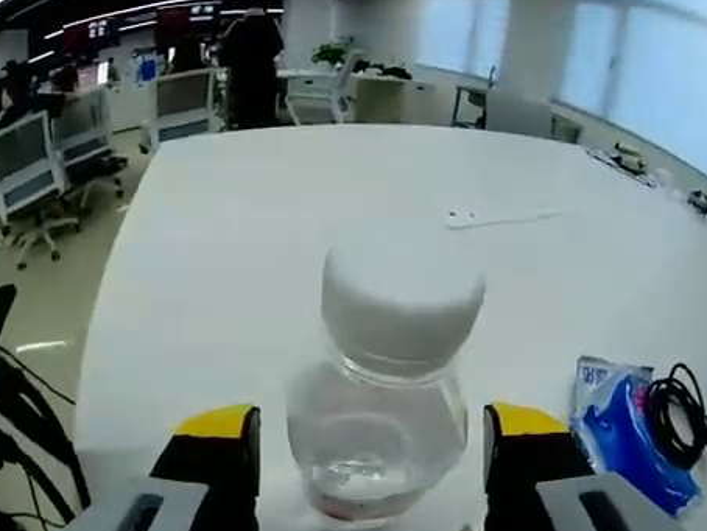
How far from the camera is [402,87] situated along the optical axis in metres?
2.92

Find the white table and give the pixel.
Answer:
(318, 206)

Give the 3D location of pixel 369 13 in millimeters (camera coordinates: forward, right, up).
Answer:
(4424, 211, 4321)

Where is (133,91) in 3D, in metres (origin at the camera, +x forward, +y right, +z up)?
(3.480, -3.245, 2.504)

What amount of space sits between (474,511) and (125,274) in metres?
0.39

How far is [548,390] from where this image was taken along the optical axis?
22.7 cm

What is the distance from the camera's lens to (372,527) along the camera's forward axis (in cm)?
14.5

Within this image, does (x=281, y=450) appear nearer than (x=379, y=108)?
Yes

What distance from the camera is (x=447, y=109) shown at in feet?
10.63

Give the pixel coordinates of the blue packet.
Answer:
[619, 418]

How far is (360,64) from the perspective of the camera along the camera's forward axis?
3046 millimetres

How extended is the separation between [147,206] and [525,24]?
347.5 centimetres

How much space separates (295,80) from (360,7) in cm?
367.3

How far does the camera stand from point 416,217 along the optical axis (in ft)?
1.48

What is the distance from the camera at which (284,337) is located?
0.26 meters

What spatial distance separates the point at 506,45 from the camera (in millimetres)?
2518

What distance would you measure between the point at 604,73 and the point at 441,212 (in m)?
2.68

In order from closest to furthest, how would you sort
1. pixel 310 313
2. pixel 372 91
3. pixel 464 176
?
1. pixel 310 313
2. pixel 464 176
3. pixel 372 91

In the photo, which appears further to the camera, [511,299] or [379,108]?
[379,108]
